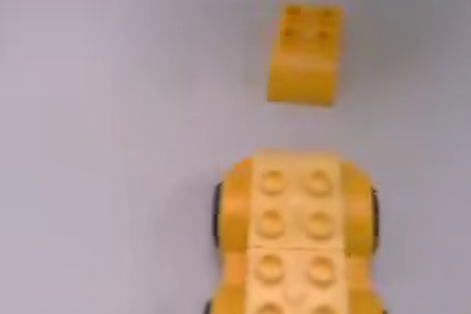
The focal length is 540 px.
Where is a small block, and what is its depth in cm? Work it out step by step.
Pixel: (305, 59)
Opposite edges: (300, 103), (310, 5)
Span in pixels = sqrt((310 - 300)^2 + (103 - 5)^2) = 99 px
True span ≈ 4.9 cm
Depth = focal length * true span / span in pixels = 540 * 4.9 / 99 = 26.7 cm
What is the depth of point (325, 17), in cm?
25.8
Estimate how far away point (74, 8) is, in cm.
31.8
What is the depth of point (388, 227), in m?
0.217
